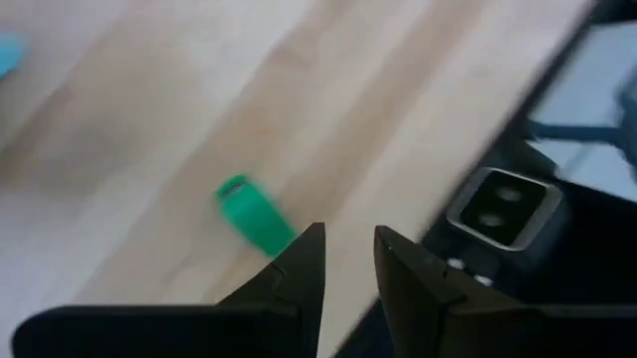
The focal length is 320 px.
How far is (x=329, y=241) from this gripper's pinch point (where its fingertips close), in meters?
0.066

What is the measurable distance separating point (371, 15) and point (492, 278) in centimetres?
15.0

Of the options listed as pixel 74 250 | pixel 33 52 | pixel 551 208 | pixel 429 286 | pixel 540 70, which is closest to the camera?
pixel 429 286

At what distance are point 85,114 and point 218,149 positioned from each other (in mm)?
47

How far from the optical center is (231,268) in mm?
154

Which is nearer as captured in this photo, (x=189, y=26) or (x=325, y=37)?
(x=189, y=26)

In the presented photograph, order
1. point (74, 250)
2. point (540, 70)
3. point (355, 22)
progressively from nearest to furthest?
point (74, 250)
point (355, 22)
point (540, 70)

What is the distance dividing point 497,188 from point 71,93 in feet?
0.683

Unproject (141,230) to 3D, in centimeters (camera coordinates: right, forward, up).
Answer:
(-7.4, 13.1, -2.0)

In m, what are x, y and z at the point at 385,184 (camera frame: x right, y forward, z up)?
(0.036, 0.180, -0.001)

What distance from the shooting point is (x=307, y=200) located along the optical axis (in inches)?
6.33

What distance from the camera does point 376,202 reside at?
18.0 centimetres

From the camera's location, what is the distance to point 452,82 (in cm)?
17.9

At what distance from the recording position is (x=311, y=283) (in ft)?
0.231

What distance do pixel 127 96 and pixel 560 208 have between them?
208mm

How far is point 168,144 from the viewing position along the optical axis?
126 mm

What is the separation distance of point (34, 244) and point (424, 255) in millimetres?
136

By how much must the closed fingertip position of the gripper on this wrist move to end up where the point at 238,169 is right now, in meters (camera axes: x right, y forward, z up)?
(-0.046, 0.032, 0.024)

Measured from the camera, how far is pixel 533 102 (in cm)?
21.1

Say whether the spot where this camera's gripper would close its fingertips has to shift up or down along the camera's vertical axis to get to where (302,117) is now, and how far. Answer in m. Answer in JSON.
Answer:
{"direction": "up", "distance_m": 0.048}

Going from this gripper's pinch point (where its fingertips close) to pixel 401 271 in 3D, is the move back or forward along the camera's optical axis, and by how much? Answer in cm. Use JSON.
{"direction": "back", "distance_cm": 3.1}

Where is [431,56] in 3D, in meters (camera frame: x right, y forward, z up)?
(0.058, 0.168, 0.066)

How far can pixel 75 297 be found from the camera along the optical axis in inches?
5.03

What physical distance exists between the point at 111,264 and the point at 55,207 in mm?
30

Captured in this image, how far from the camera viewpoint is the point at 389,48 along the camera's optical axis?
15.6 centimetres

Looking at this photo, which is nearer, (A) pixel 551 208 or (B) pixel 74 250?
(B) pixel 74 250
